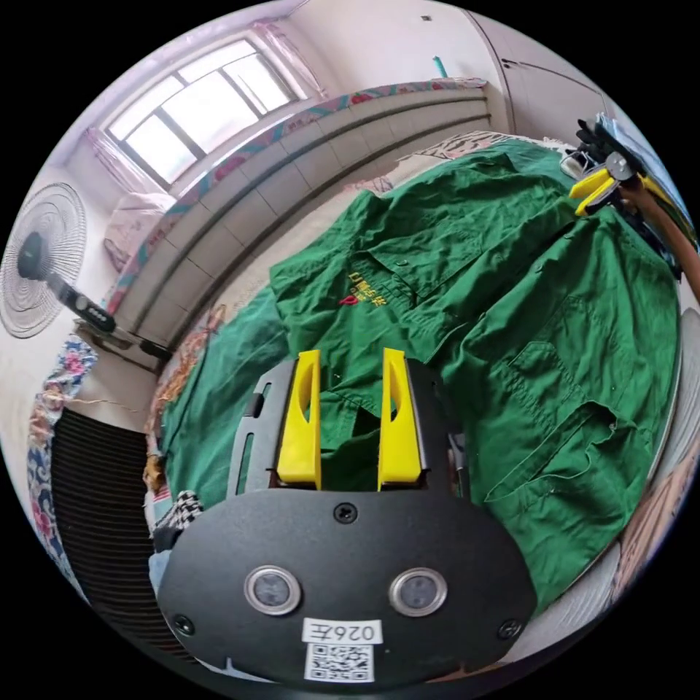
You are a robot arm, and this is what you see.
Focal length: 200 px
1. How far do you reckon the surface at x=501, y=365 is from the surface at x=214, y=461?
Approx. 63.1 cm
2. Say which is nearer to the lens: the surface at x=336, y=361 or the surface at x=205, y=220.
The surface at x=336, y=361
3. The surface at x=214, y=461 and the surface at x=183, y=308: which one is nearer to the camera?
The surface at x=214, y=461
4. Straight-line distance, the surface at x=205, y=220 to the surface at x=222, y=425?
Approx. 112.4 cm
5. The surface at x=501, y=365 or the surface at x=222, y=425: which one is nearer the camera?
The surface at x=501, y=365
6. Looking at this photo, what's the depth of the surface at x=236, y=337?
Approx. 48.9 cm
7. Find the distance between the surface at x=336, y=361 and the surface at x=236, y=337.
Approx. 34.0 cm
